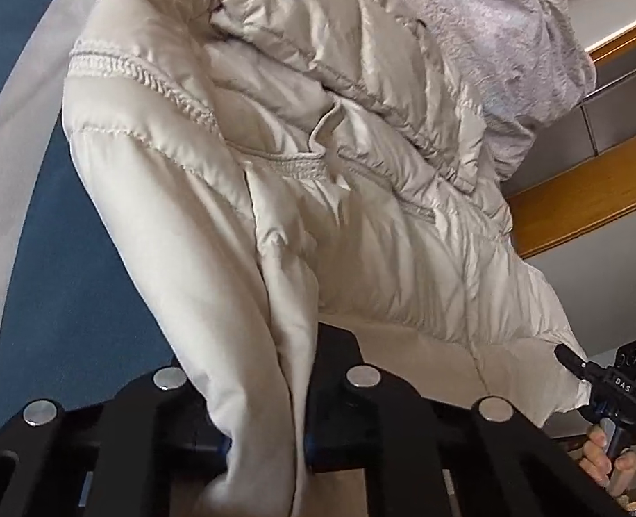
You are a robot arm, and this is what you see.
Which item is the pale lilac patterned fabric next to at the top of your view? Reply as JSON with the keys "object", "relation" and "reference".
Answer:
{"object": "pale lilac patterned fabric", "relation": "next to", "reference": "cream puffer jacket"}
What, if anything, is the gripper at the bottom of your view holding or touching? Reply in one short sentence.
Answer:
It has part of the cream puffer jacket between its black jaws.
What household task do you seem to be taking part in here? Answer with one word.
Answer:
Folding
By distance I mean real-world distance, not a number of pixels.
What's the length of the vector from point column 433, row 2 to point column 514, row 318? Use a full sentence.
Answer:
distance from point column 433, row 2 to point column 514, row 318 is roughly 43.0 centimeters
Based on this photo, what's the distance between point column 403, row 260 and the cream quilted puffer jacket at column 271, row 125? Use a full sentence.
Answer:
In the real scene, point column 403, row 260 and the cream quilted puffer jacket at column 271, row 125 are separated by 10.7 centimeters, point to point.
